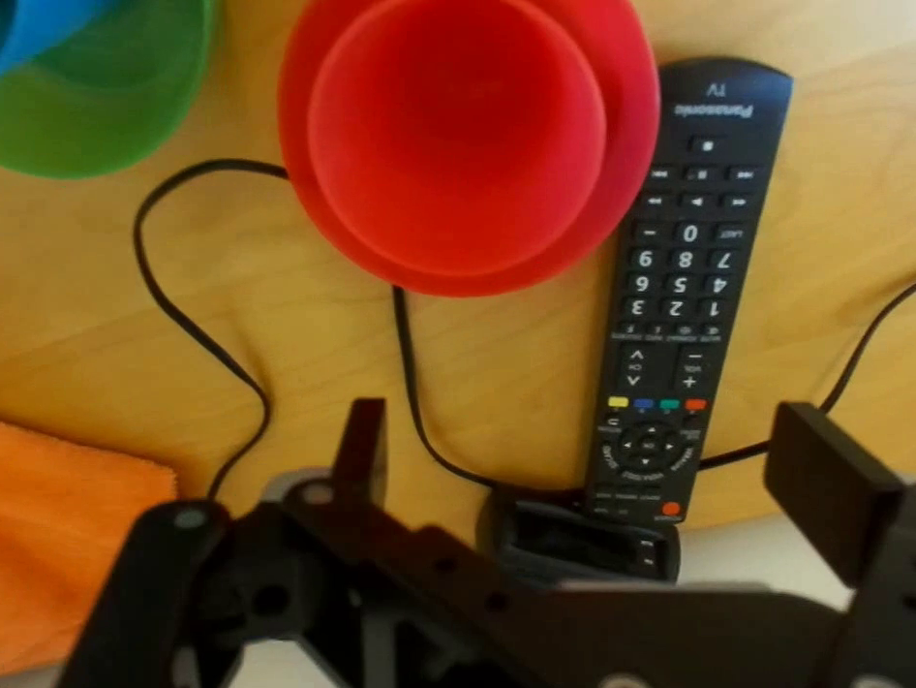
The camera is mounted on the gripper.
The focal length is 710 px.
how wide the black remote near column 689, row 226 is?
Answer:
Somewhere near 5.4 centimetres.
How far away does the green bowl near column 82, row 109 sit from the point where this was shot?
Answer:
Somewhere near 26.6 centimetres.
